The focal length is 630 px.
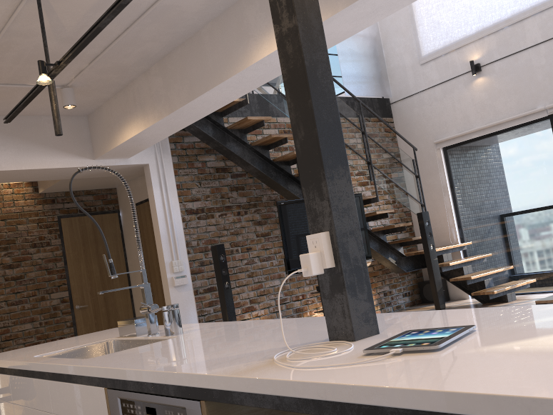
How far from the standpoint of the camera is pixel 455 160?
8.38 m

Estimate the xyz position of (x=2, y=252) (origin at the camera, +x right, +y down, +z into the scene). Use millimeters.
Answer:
(-3126, 513, 7253)

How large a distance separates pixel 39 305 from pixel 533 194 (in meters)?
5.99

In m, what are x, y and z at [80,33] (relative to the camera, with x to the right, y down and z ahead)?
(-1.32, -1.16, 4.27)

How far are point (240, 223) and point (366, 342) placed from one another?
5.60 m

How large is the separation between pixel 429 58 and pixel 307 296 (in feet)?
11.8

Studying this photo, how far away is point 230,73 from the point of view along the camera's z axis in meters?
4.31

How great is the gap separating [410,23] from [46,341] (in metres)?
6.23

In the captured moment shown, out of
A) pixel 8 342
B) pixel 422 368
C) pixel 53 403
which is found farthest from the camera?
pixel 8 342

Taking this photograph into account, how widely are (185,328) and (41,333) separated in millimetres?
5035

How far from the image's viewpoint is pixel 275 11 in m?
1.78

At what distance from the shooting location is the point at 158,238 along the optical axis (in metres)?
6.59

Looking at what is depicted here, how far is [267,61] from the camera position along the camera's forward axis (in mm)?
4116

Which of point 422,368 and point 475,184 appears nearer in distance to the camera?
point 422,368

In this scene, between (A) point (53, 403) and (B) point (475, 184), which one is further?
(B) point (475, 184)

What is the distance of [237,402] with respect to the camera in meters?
1.46

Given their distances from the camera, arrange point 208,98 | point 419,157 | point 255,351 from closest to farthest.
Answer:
1. point 255,351
2. point 208,98
3. point 419,157

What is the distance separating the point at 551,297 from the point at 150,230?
15.2 feet

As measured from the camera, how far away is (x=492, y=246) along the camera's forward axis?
26.4 feet

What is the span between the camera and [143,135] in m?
5.56

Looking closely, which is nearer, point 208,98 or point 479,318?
point 479,318

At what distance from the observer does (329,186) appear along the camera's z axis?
1.68 m

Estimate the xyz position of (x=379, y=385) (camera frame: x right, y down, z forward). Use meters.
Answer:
(0.18, 0.31, 1.09)
